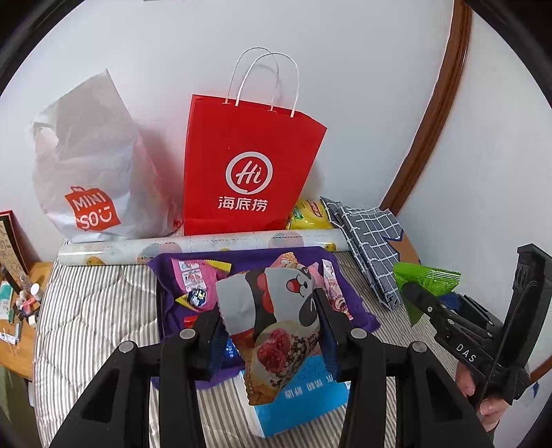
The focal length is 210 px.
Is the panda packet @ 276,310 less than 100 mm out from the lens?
yes
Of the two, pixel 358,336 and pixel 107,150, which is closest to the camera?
pixel 358,336
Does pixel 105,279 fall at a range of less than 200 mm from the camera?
no
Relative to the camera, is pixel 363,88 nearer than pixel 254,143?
no
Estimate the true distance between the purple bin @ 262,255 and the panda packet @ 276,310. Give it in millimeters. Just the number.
316
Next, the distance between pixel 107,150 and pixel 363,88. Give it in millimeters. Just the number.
547
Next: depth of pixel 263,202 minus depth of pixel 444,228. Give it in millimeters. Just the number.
-108
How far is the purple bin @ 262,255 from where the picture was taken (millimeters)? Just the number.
400
